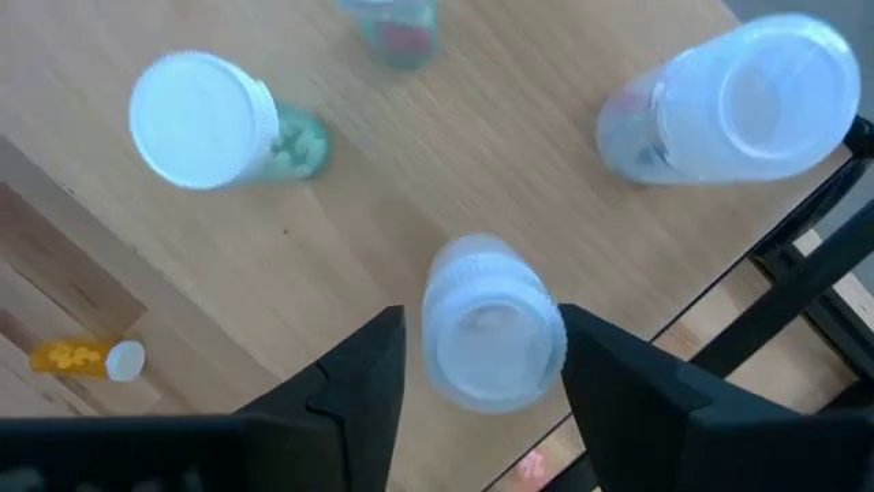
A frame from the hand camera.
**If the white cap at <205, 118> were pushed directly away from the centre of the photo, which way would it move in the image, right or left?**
left

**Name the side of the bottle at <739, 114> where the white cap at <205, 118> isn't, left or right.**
right

